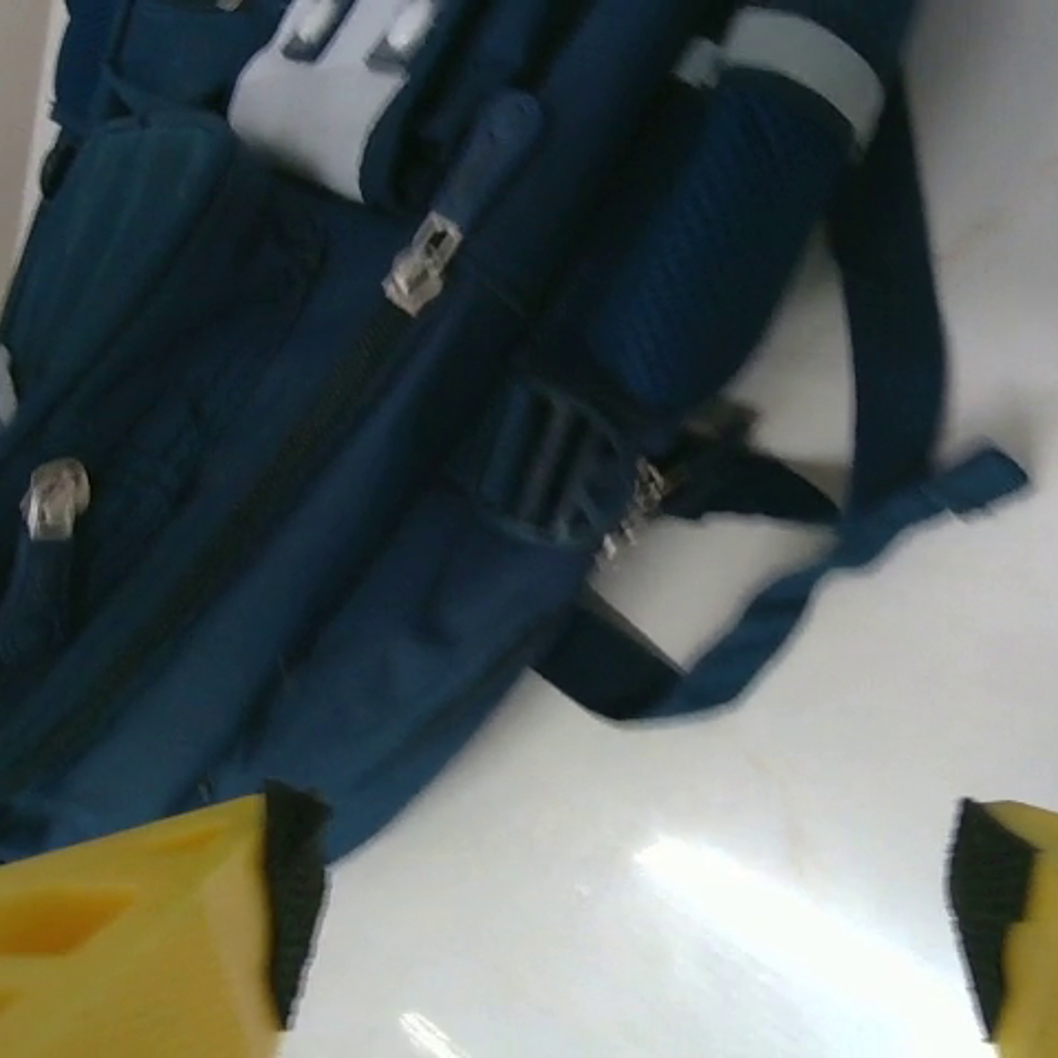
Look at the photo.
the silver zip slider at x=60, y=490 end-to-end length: 1.8 cm
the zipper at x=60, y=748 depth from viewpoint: 19.2 cm
